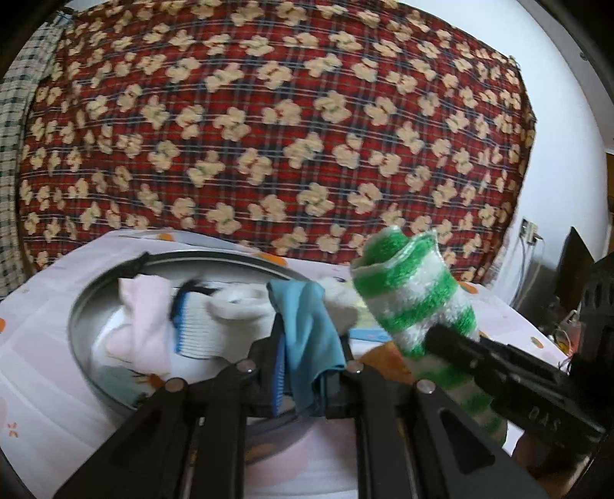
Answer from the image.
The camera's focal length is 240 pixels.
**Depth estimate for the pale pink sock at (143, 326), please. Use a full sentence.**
The photo places the pale pink sock at (143, 326) at a depth of 0.180 m.

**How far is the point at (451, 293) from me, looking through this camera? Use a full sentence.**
The point at (451, 293) has a depth from the camera of 0.124 m.

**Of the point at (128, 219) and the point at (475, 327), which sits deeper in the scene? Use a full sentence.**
Between the point at (128, 219) and the point at (475, 327), the object deeper in the scene is the point at (128, 219).

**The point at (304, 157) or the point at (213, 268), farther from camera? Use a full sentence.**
Of the point at (304, 157) and the point at (213, 268), the one sitting further away is the point at (304, 157).

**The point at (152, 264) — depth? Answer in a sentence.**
The camera's distance to the point at (152, 264) comes out to 0.267 m.

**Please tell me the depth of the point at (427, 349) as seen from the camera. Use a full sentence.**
From the viewpoint of this photo, the point at (427, 349) is 0.127 m away.

